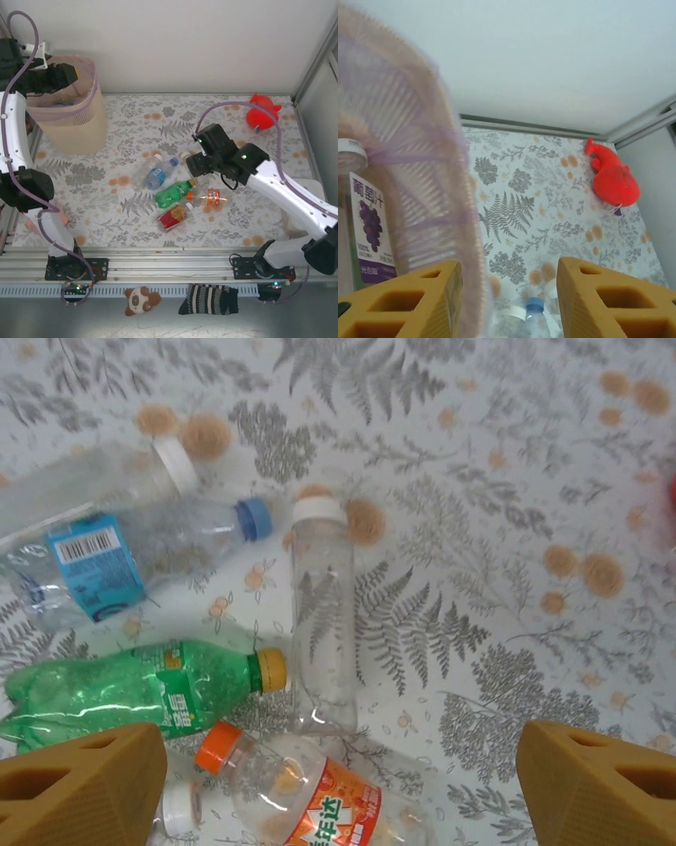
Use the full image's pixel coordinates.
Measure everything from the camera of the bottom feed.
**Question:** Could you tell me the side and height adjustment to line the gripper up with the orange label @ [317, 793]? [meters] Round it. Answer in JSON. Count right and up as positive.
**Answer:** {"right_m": -0.01, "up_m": -0.14}

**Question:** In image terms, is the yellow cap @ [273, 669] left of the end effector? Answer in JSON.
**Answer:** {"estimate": true}

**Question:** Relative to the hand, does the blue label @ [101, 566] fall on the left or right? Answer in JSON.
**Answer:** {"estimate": "left"}

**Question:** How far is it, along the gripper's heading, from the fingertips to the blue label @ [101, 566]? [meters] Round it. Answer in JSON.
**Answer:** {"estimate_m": 0.15}

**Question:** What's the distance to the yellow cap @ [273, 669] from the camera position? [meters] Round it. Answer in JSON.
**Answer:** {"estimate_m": 0.28}

